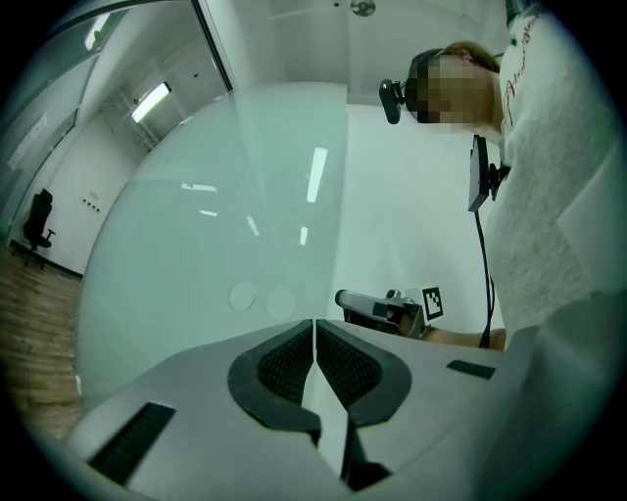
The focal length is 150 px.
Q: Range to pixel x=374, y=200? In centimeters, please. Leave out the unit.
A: 52.3
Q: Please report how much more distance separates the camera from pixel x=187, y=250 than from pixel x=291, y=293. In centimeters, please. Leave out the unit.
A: 7.6
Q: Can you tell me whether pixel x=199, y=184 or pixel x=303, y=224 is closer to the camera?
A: pixel x=303, y=224
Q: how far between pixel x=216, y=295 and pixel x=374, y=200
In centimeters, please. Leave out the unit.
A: 66.9
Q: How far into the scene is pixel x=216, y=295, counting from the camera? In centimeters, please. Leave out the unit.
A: 44.4
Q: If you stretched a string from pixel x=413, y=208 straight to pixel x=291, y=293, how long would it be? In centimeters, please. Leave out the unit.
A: 54.2
